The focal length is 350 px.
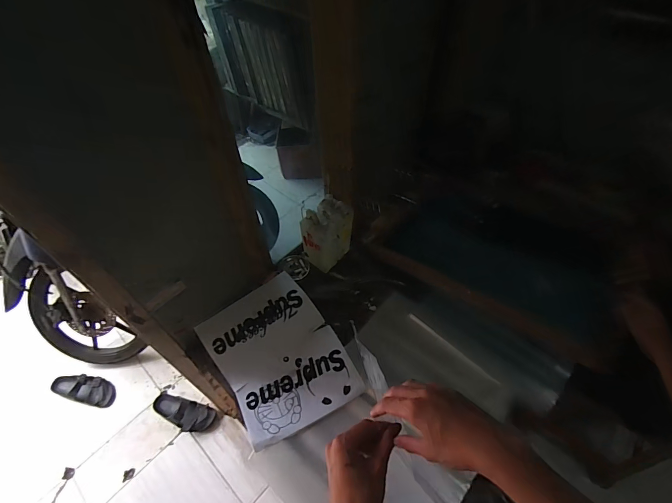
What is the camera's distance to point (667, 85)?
1.24m

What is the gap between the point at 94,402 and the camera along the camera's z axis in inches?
59.85

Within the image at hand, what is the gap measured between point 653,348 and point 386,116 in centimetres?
97.2

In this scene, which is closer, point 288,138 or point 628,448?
point 628,448

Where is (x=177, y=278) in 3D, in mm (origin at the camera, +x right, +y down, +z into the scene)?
(-386, 66, 849)

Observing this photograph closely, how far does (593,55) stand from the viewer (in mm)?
1252

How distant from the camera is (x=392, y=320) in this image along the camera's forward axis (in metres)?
1.00

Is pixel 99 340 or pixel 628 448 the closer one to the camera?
pixel 628 448

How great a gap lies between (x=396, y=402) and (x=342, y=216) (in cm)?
61.3

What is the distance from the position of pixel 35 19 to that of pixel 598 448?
2016 mm

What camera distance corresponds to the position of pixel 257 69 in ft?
6.50

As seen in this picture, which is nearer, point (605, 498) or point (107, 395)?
point (605, 498)

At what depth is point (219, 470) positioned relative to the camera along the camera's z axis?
1371 mm

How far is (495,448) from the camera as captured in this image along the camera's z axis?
14.83 inches

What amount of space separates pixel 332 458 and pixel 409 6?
4.091 feet

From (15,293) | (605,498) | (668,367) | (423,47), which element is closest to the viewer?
(668,367)

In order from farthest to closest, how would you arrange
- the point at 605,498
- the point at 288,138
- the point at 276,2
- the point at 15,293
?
the point at 288,138
the point at 276,2
the point at 15,293
the point at 605,498

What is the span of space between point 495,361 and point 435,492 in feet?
1.23

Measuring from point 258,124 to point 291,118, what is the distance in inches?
22.49

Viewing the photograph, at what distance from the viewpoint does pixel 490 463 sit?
373 mm

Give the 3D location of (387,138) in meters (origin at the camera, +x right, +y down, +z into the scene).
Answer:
(0.184, -0.402, 1.240)

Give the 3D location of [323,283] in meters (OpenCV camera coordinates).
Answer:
(-0.040, 0.102, 1.093)

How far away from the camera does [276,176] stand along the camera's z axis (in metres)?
2.35
